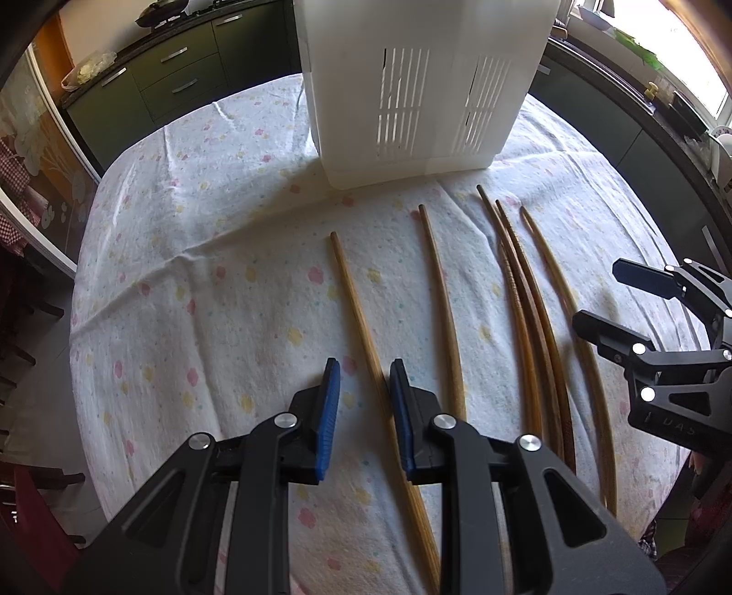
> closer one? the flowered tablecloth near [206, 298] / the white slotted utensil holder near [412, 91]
white slotted utensil holder
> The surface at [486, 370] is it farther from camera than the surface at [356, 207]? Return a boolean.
false
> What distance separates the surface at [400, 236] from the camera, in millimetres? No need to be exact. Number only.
159
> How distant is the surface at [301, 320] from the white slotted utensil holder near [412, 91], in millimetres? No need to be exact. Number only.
132
